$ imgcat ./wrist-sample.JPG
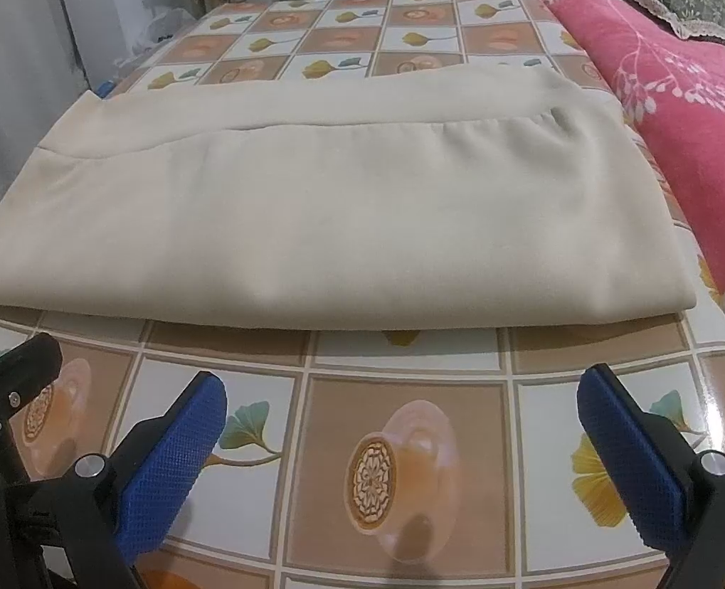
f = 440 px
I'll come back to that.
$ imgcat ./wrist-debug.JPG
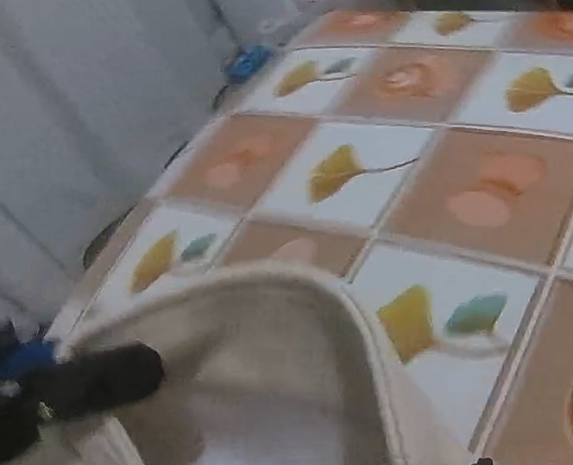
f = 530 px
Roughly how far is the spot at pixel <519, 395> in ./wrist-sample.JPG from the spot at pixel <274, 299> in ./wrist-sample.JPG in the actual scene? 4.8 in
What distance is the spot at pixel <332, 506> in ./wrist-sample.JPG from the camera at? 6.8 in
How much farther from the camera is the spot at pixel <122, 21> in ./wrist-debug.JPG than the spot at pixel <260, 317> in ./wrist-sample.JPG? 48.8 in
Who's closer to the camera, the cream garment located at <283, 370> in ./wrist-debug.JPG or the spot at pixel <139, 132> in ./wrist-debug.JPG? the cream garment located at <283, 370> in ./wrist-debug.JPG
